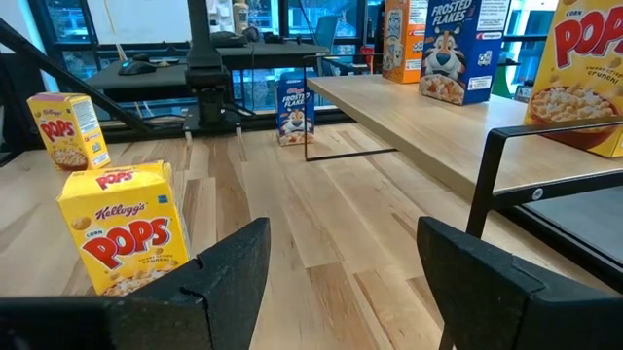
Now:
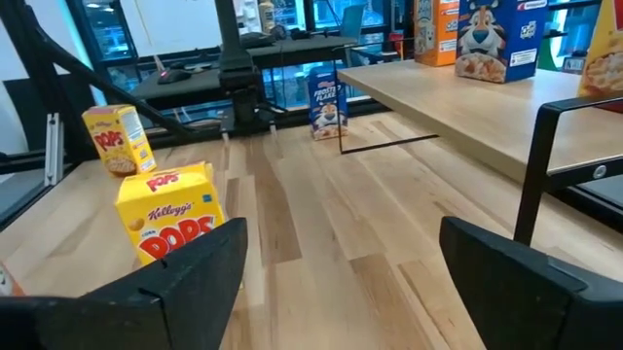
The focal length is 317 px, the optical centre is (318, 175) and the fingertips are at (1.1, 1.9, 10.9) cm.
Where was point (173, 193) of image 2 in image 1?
[125, 192]
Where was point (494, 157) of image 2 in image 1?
[448, 174]
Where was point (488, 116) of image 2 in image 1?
[445, 135]
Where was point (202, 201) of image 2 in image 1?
[157, 202]
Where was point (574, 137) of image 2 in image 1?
[518, 161]
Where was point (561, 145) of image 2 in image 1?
[506, 168]
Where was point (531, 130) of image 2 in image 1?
[481, 152]
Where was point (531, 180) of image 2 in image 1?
[478, 198]
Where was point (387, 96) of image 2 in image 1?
[353, 108]
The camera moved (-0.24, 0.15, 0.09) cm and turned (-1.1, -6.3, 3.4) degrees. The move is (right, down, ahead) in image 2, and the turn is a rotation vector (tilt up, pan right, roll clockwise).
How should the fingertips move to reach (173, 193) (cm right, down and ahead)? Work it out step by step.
Match in image 1: (125, 192)
Lens distortion: small
Without the rotation = (125, 192) rotated by (1.1, 6.3, -3.4) degrees = (171, 195)
Disparity in x = 171 - 173 = -2 px, too small to triangulate
Estimated depth ≈ 24.3 cm
Right of the camera = (x - centre x) * depth / focal length = (173 - 318) * 24.3 / 317 = -11.1 cm
Down from the camera = (y - centre y) * depth / focal length = (193 - 175) * 24.3 / 317 = 1.4 cm
Offset = (right, down, depth) - fingertips = (-11.1, 1.4, 24.3) - (1.1, 1.9, 10.9) = (-12.2, -0.5, 13.4) cm
Between the fingers? no
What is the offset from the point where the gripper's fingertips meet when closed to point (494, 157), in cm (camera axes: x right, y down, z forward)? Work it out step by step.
Match in image 1: (448, 174)
Lens distortion: small
Without the rotation = (448, 174) rotated by (1.1, 6.3, -3.4) degrees = (490, 158)
Disparity in x = 490 - 494 = -4 px, too small to triangulate
Estimated depth ≈ 18.8 cm
Right of the camera ≈ 10.6 cm
Down from the camera ≈ -1.1 cm
Offset = (right, down, depth) - fingertips = (10.6, -1.1, 18.8) - (1.1, 1.9, 10.9) = (9.5, -3.0, 7.9) cm
Between the fingers? no
